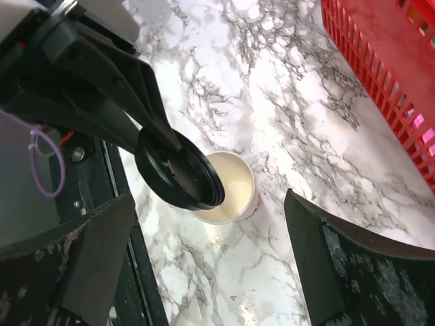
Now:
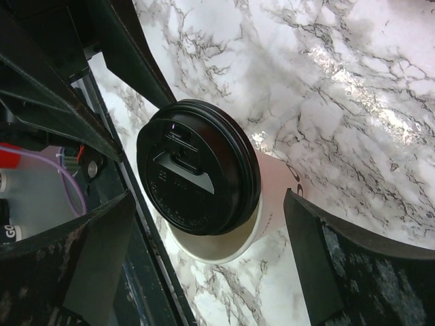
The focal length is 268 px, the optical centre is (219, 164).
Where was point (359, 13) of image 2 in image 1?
[311, 112]
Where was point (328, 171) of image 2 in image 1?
[278, 193]
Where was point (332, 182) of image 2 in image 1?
[279, 200]
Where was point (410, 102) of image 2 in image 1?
[327, 165]
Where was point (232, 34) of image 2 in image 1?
[234, 94]
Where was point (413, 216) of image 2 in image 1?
hidden
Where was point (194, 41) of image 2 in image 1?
[203, 86]
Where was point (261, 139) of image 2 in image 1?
hidden
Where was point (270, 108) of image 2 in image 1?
[250, 147]
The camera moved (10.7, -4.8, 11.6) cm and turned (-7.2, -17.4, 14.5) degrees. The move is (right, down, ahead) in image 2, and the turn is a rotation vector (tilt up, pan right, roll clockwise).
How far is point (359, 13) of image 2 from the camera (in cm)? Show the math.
In image 1: (311, 112)
Lens distortion: small
With the camera's turn undone = (311, 112) rotated by (7.2, 17.4, -14.5) degrees = (396, 26)
Disparity in x = 396 - 359 = 37 px
Pixels from centre = 396 - 219 = 177 px
Depth = (focal length · move right - pixels from centre · move ahead) / disparity = (268 · 10.7 - 177 · 11.6) / 37 = (2867.6 - 2053.2) / 37 = 814.4 / 37 = 22.0 cm
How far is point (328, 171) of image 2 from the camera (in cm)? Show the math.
In image 1: (278, 193)
Lens distortion: small
With the camera's turn undone = (278, 193) rotated by (7.2, 17.4, -14.5) degrees = (373, 132)
Disparity in x = 373 - 328 = 45 px
Pixels from centre = 373 - 219 = 154 px
Depth = (focal length · move right - pixels from centre · move ahead) / disparity = (268 · 10.7 - 154 · 11.6) / 45 = (2867.6 - 1786.4) / 45 = 1081.2 / 45 = 24.0 cm
